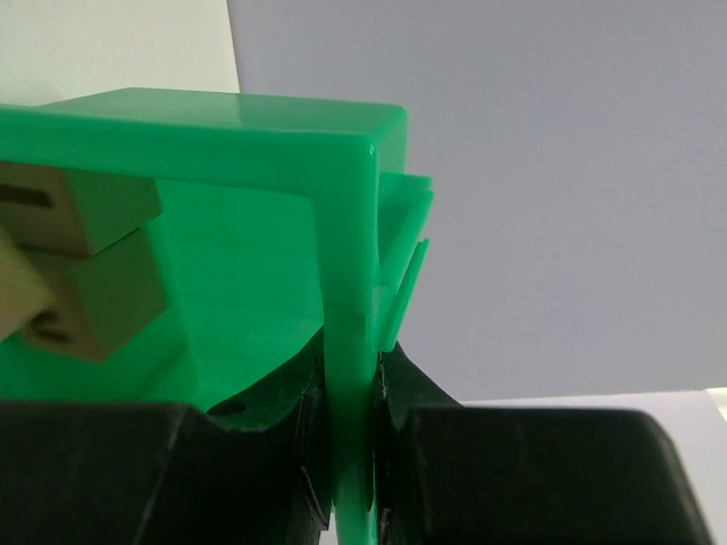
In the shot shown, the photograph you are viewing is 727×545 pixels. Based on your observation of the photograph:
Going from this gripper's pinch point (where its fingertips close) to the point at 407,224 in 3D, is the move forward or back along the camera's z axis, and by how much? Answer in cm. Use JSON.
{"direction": "back", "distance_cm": 3.2}

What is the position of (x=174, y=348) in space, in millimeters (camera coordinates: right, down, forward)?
(-95, 37, 212)

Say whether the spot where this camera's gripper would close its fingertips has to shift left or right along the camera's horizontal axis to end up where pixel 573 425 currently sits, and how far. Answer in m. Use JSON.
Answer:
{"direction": "right", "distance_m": 0.020}

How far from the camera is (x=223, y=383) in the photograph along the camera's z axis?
22.6 centimetres

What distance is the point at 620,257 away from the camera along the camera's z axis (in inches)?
26.18

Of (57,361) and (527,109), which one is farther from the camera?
(527,109)

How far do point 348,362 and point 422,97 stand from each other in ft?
1.584

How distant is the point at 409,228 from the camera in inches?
4.56

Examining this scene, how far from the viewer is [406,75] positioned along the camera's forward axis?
501mm

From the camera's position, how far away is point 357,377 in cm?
9.2

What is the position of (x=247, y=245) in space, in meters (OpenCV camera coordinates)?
(-0.053, -0.010, 0.189)

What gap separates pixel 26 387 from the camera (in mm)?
147

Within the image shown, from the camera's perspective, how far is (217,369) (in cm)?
22.4

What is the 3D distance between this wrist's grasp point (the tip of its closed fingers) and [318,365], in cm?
5.0

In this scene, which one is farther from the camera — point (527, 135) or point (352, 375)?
point (527, 135)

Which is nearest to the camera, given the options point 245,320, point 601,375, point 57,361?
point 57,361

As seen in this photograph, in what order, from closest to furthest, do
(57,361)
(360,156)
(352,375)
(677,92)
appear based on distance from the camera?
1. (360,156)
2. (352,375)
3. (57,361)
4. (677,92)

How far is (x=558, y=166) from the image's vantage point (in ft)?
1.899

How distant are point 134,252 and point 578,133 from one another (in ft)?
1.772

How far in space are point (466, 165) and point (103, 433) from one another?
0.577 meters

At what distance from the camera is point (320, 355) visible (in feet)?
0.343

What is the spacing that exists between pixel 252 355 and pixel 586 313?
66.4 centimetres

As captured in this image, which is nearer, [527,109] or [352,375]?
[352,375]

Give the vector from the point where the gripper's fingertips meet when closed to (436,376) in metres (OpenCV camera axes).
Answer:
(0.125, 0.180, 0.688)

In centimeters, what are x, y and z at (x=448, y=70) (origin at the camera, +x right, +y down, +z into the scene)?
(8.5, -22.5, 50.1)

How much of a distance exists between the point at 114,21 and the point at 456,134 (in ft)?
1.345

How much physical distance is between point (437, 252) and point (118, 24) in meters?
0.505
